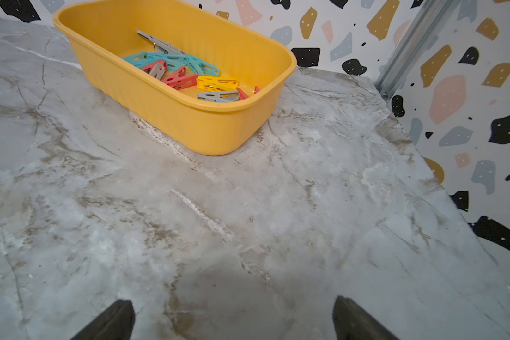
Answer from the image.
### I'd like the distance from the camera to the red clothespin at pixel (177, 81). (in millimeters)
Roughly 268mm

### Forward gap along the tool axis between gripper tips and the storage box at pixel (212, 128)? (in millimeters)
Roughly 121mm

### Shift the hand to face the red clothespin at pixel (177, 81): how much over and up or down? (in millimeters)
Left 75mm, up 81mm

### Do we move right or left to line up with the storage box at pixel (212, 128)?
Left

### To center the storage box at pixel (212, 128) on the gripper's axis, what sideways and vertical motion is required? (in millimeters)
Left 21mm, up 49mm

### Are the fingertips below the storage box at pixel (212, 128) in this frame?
Yes

